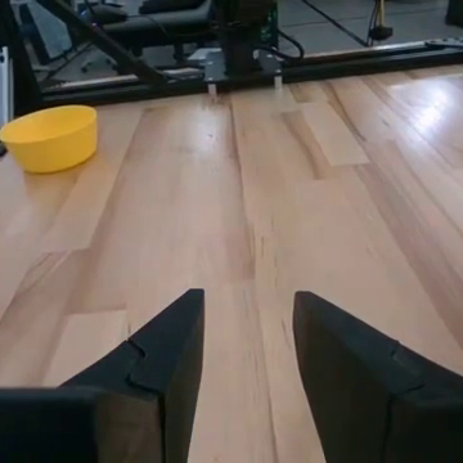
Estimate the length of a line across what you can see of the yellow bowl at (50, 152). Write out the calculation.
Actual span ≈ 10.7 cm
Opposite edges: (9, 151), (97, 128)
Apparent span = sqrt((97 - 9)^2 + (151 - 128)^2) = 91 px
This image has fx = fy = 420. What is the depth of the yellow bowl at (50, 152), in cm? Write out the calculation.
Depth = focal length * actual span / apparent span = 420 * 10.7 / 91 = 49.4 cm
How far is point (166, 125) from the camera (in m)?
0.60
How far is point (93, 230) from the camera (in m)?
0.39
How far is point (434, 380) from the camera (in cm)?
6.2
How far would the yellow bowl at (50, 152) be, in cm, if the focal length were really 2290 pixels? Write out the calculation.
Depth = focal length * actual span / apparent span = 2290 * 10.7 / 91 = 269.3 cm
